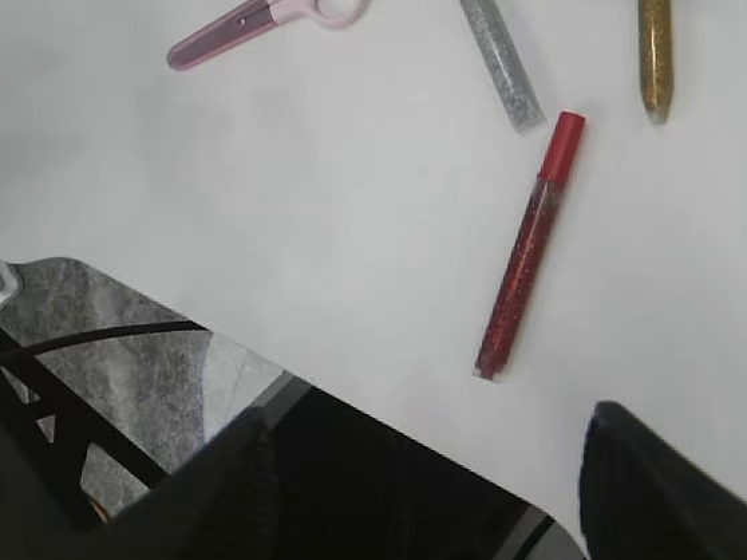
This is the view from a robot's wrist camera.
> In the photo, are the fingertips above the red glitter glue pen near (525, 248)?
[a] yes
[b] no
b
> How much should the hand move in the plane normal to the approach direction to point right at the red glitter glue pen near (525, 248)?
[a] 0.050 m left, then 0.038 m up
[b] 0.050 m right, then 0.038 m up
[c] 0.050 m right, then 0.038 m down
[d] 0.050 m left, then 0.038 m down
c
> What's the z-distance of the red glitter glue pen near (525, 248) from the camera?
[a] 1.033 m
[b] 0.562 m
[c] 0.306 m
c
